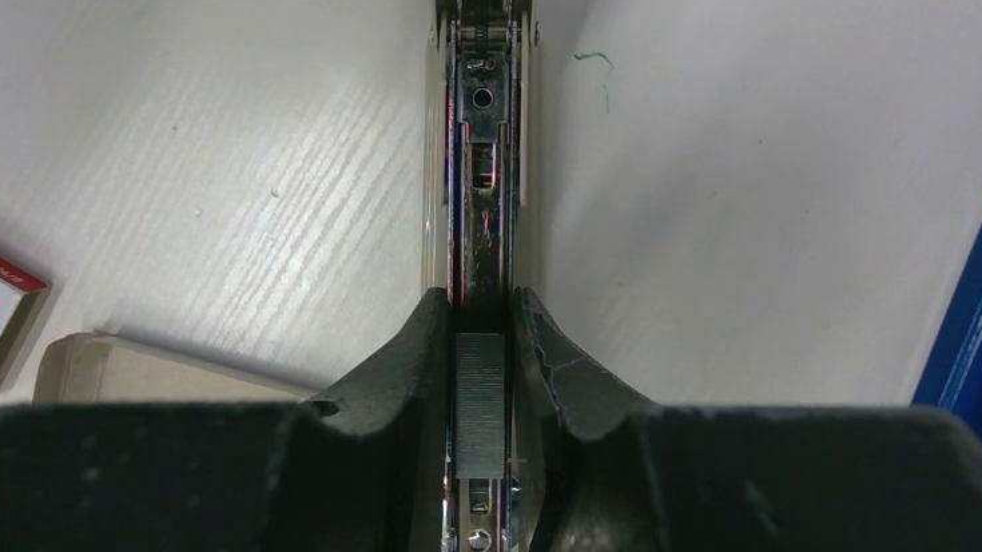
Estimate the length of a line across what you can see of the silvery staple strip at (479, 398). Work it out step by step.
Real size ~ 3.1 cm
Edges: (478, 479), (480, 333)
Size in pixels = sqrt((480 - 478)**2 + (479 - 333)**2) = 146 px
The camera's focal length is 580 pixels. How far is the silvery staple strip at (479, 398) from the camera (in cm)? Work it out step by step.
Distance from the camera = focal length * real size / size in pixels = 580 * 3.1 / 146 = 12.3 cm
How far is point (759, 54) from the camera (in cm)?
15.6
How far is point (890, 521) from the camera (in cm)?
3.0
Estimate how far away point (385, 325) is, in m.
0.166
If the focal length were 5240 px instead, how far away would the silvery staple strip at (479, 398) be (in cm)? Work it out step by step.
Distance from the camera = focal length * real size / size in pixels = 5240 * 3.1 / 146 = 111.3 cm
